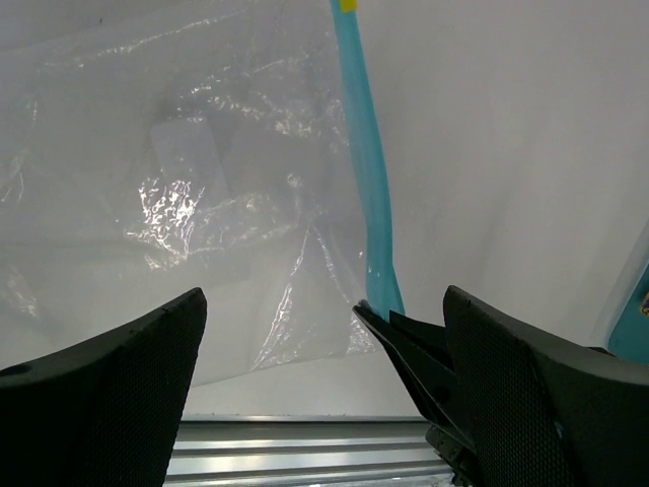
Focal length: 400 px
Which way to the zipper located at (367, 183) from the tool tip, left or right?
Right.
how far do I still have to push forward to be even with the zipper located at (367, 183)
7.2 inches.
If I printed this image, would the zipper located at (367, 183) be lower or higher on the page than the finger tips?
Higher.
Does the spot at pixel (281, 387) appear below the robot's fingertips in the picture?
Yes.
